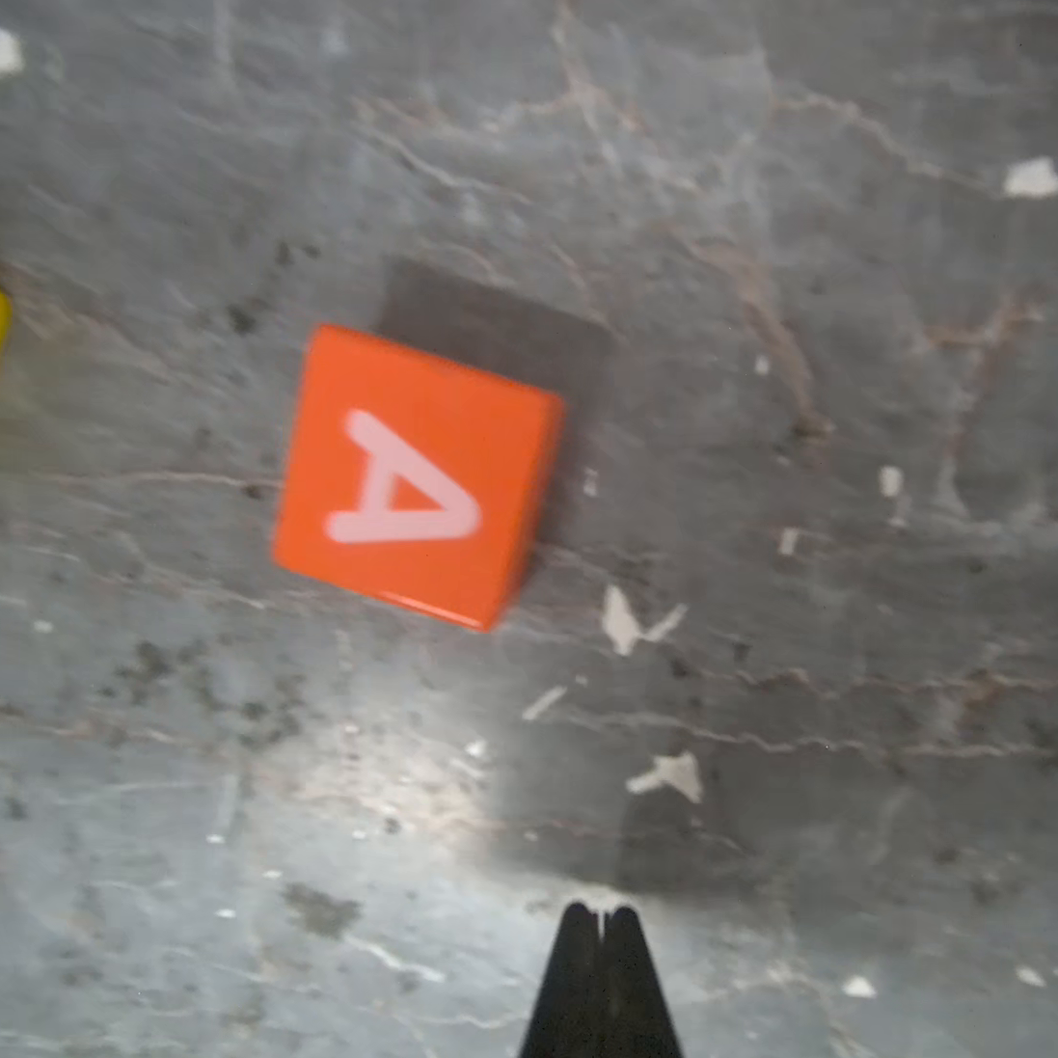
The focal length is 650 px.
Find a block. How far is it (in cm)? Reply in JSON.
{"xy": [423, 441], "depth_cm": 7.8}
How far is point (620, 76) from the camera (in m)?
0.08
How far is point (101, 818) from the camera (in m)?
0.11
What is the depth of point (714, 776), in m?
0.10
